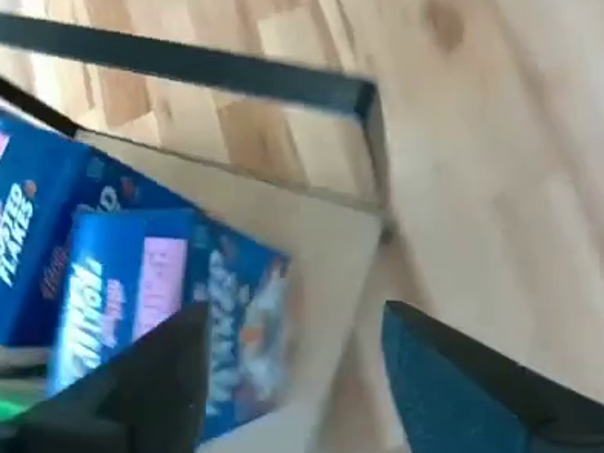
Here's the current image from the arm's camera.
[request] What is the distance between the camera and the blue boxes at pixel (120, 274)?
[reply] 13.9cm
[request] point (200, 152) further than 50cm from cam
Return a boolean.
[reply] false
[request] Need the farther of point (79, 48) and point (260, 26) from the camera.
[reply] point (260, 26)
